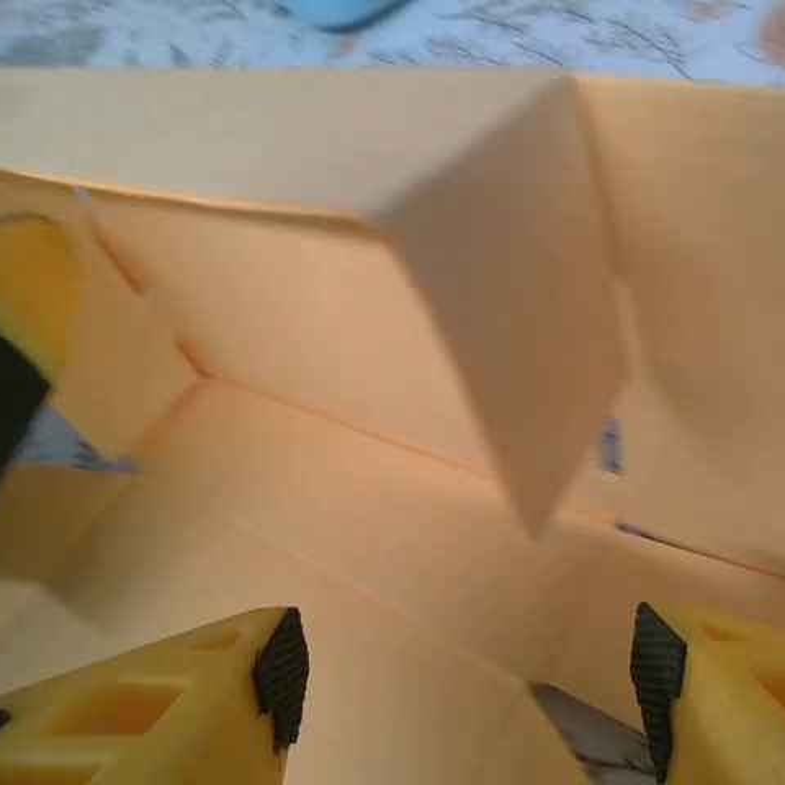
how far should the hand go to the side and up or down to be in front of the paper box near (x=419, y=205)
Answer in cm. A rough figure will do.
left by 1 and up by 6
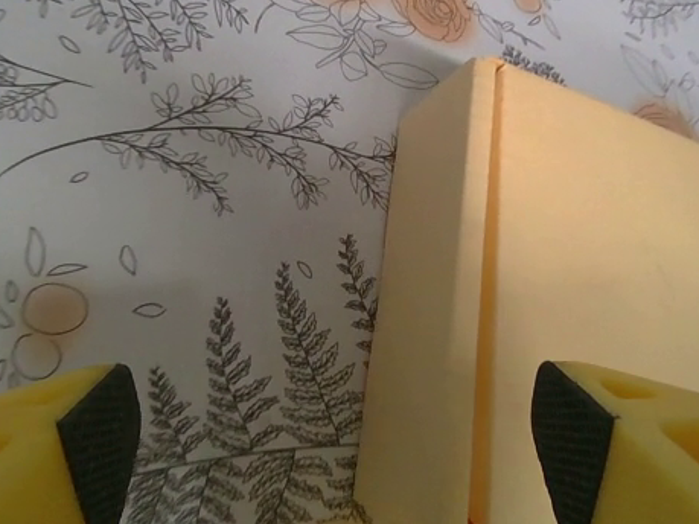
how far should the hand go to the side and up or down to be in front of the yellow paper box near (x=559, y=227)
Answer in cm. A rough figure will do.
right by 5 and up by 0
